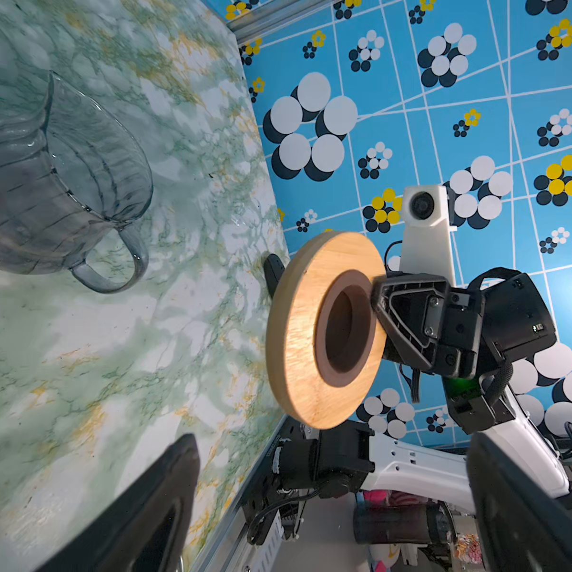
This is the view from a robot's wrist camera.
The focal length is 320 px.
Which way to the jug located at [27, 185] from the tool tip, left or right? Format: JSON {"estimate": "left"}
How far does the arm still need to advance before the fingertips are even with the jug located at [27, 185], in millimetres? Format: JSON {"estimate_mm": 123}
